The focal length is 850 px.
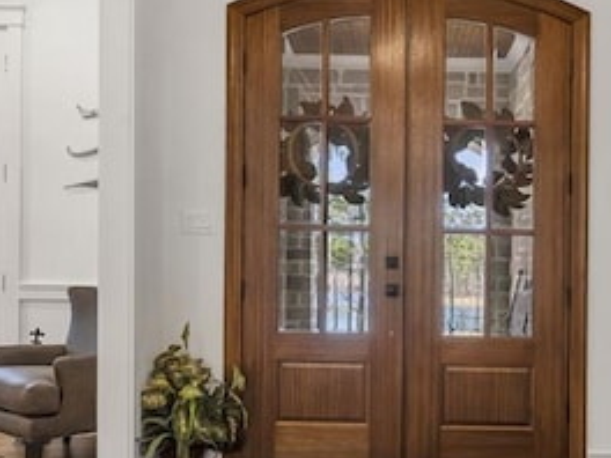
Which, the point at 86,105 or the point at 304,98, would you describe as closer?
the point at 304,98

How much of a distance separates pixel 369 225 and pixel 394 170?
0.29 m

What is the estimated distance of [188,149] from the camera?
4.07 meters

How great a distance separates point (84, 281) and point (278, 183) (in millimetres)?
1514

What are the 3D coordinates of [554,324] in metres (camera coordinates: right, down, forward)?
(1.19, 0.46, 3.95)

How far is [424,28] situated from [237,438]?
211 centimetres

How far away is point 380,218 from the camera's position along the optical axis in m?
4.02

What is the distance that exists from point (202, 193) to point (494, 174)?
1387 mm

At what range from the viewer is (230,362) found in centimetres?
403

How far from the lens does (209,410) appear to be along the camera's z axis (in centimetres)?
384

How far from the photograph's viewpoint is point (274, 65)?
13.4ft

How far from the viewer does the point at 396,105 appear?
158 inches

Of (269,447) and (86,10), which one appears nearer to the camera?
(269,447)

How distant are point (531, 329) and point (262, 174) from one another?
4.86ft

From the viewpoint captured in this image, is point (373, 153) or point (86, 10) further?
point (86, 10)

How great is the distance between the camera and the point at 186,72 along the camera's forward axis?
13.4ft

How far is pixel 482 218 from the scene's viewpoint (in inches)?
158

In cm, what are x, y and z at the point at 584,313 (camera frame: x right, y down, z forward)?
(131, 40, 387)

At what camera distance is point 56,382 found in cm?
401

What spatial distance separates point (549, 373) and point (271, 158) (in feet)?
5.49

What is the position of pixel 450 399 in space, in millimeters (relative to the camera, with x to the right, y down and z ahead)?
(692, 810, 3989)
